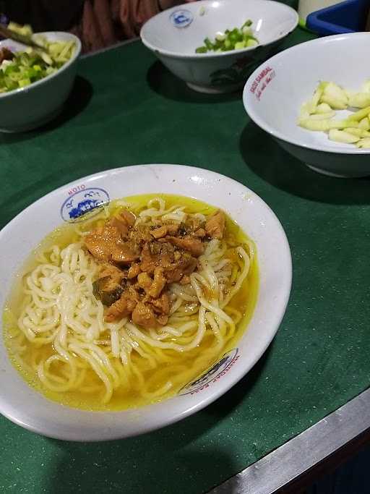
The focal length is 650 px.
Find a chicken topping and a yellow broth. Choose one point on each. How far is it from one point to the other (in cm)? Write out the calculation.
Chicken topping: pixel (147, 262), depth ≈ 43.8 cm
Yellow broth: pixel (170, 356), depth ≈ 41.7 cm
Difference in the image plane ≈ 6.2 cm
Depth difference = 43.8 - 41.7 = 2.1 cm
Straight-line distance = √(difference in the image plane² + depth difference²) = √(6.2² + 2.1²) = 6.5 cm
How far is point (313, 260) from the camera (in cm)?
45.6
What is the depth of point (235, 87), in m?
0.654
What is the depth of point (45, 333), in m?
0.441
